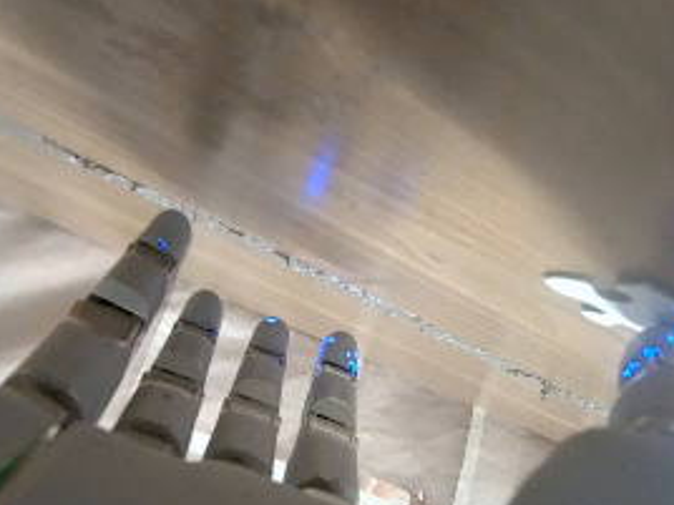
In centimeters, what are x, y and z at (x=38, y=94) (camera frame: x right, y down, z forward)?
(-8.3, -4.0, 15.9)

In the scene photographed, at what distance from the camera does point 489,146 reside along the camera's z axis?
0.10 m

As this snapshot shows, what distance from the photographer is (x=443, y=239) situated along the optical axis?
0.15 meters

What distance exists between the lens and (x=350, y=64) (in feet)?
0.30

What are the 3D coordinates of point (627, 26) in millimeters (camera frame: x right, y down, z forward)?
(32, -22, 67)

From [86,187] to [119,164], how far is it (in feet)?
0.22

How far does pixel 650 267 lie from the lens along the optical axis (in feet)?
0.40

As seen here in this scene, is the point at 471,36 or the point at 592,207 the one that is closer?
the point at 471,36

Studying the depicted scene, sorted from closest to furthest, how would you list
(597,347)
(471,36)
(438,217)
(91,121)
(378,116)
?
(471,36) → (378,116) → (438,217) → (91,121) → (597,347)

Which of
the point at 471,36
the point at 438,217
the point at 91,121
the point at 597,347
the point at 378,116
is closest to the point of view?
the point at 471,36

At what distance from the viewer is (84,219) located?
34.9 cm

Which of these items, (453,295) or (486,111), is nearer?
(486,111)

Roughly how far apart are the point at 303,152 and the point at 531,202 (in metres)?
0.05

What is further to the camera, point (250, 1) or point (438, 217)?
point (438, 217)

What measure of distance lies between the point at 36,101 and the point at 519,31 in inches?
5.70

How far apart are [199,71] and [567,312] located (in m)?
0.12

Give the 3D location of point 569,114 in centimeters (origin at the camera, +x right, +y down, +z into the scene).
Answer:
(3.3, -1.8, 8.5)

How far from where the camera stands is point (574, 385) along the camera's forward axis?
0.893 feet

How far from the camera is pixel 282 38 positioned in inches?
3.63

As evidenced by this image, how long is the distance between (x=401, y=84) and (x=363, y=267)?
0.12 metres

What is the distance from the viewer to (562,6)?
6.8cm

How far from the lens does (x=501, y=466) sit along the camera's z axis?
0.61m

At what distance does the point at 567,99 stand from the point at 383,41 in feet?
0.09
